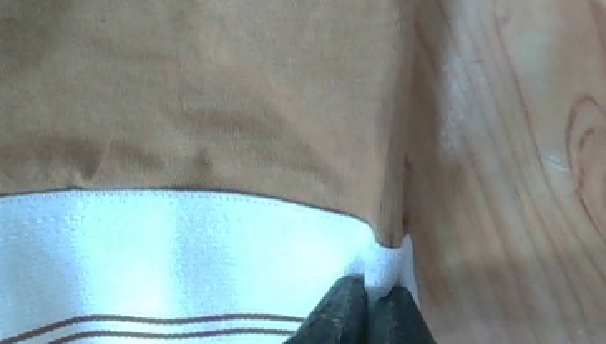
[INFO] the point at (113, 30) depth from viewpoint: 154 millimetres
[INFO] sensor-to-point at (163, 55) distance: 151 millimetres
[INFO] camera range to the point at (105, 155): 160 millimetres
